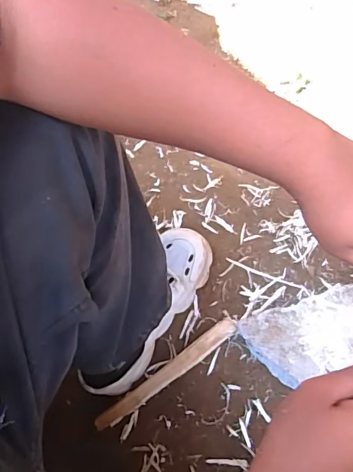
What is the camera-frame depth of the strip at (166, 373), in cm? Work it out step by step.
Edge pixels: (96, 429), (236, 321)
Physical size parallel to the image plane ≈ 27.1 cm
Size in the image = √((236 − 96)² + (429 − 321)²) = 177 px
Focal length ≈ 440 px
Depth = focal length × physical size / size in the image = 440 × 27.1 / 177 = 67.4 cm
